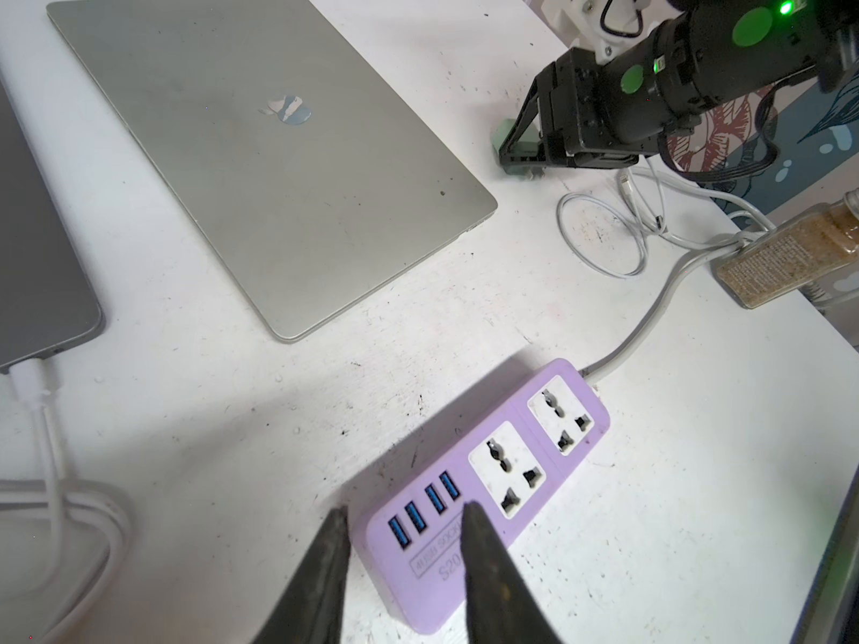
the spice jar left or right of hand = right
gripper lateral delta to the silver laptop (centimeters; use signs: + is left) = 9
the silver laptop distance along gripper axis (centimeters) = 21
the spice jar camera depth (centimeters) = 31
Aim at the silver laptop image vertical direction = up
